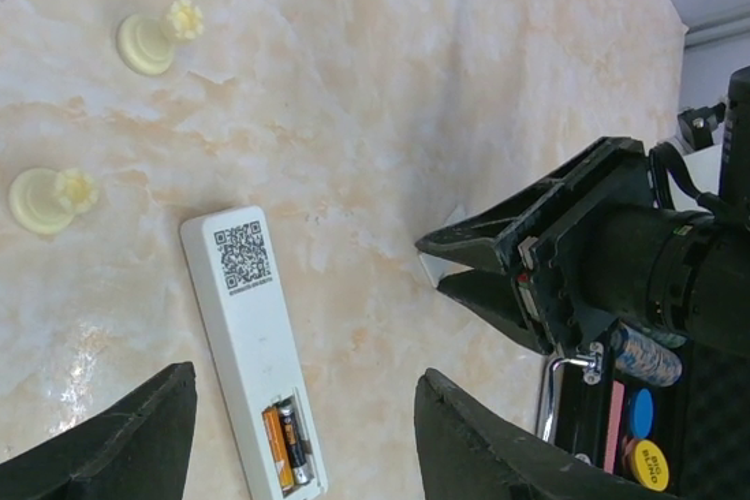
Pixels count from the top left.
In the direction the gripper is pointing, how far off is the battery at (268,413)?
approx. 5.8 cm
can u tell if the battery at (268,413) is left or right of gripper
left
